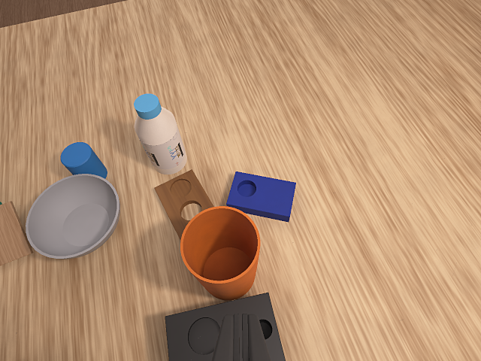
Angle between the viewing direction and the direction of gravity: 30°
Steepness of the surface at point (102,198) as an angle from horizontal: 42°
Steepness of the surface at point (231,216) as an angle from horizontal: 88°
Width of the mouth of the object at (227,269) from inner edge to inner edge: 3 in
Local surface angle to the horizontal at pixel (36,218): 72°
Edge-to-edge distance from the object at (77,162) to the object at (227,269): 8 in
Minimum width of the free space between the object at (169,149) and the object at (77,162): 3 in
